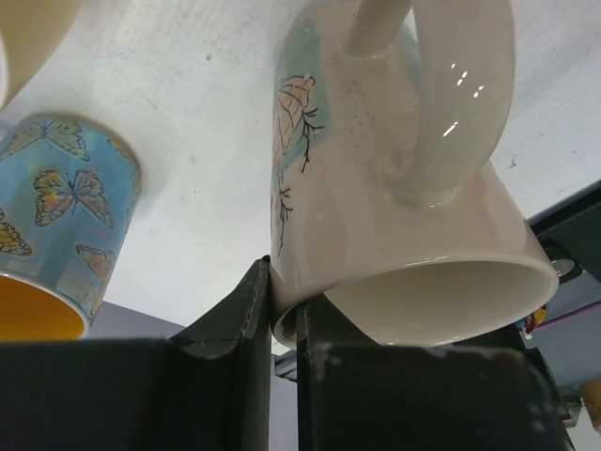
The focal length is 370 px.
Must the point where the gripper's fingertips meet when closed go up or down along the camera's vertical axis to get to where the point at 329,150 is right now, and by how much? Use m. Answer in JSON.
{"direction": "up", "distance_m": 0.042}

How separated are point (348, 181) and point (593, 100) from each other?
0.211 meters

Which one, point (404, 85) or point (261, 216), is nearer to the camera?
point (404, 85)

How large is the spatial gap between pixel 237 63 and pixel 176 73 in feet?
0.117

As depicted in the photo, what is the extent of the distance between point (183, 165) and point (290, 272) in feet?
0.578

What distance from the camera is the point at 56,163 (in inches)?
7.81

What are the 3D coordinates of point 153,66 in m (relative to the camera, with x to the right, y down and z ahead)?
(-0.081, -0.091, 0.205)

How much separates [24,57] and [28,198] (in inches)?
3.55

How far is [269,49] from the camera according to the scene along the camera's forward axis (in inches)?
7.82

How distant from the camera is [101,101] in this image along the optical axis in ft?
0.721

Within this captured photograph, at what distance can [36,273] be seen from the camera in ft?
0.532

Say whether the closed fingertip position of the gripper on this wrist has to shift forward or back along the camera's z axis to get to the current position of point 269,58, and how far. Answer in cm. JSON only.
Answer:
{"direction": "forward", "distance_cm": 5.3}

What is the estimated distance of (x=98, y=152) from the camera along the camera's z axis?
219 millimetres

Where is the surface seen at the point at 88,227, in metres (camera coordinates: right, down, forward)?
(-0.111, -0.001, 0.194)

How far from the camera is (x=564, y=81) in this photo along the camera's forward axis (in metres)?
0.214

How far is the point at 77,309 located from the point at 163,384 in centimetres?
17.7

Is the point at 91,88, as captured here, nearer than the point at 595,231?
Yes

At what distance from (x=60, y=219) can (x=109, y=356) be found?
7.14 inches

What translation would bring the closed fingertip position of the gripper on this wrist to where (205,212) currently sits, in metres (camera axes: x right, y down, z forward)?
(-0.069, -0.030, 0.142)

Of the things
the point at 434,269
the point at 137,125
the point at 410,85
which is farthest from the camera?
the point at 137,125

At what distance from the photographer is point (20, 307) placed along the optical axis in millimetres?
216

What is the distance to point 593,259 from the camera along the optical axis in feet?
1.112

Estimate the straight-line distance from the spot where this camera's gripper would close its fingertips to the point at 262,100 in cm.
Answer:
12.0

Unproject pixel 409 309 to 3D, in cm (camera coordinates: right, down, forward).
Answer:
(4.9, 3.5, 16.3)

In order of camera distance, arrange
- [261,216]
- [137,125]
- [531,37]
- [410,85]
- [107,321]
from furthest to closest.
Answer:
[107,321]
[261,216]
[137,125]
[531,37]
[410,85]

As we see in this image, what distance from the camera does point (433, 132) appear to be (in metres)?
0.084

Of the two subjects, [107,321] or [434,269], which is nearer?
[434,269]
